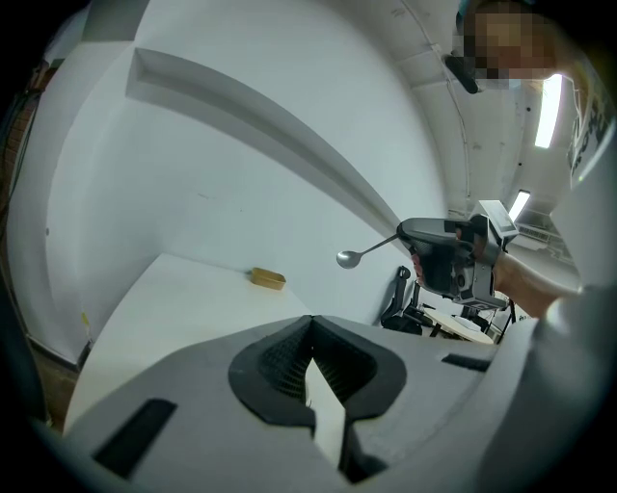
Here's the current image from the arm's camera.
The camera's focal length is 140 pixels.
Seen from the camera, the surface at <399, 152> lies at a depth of 39.8 in.
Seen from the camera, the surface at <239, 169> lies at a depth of 22.4 in.
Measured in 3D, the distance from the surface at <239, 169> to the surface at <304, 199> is 14.5 in.
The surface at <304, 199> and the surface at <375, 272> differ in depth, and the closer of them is the surface at <304, 199>.
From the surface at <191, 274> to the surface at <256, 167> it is 21.2 in.
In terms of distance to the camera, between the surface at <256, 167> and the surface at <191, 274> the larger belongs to the surface at <256, 167>.
